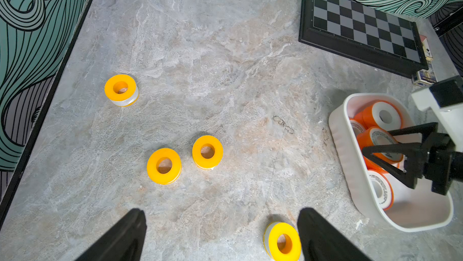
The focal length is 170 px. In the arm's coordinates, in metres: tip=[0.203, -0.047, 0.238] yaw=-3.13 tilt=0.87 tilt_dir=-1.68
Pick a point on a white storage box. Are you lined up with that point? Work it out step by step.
White storage box: pixel (342, 147)
Going straight down, the gripper lands at: (204, 198)
Error right in the picture ≈ 0.293 m
Error up in the picture ≈ 0.092 m
Picture right, in the arm's axes = (cos(yaw), sin(yaw)) = (cos(-3.13), sin(-3.13)) = (-1.000, -0.012)
Picture up, in the arm's axes = (-sin(yaw), cos(yaw)) = (0.012, -1.000)
Move = error right × picture right + error up × picture up = 0.293 × (-1.000, -0.012) + 0.092 × (0.012, -1.000) = (-0.292, -0.096) m
Target = tip + move = (0.203, -0.047) + (-0.292, -0.096) = (-0.089, -0.143) m
Distance to move = √((-0.292)² + (-0.096)²) = 0.307 m
Lined up (within 0.02 m)? 0.307 ≥ 0.02, so no
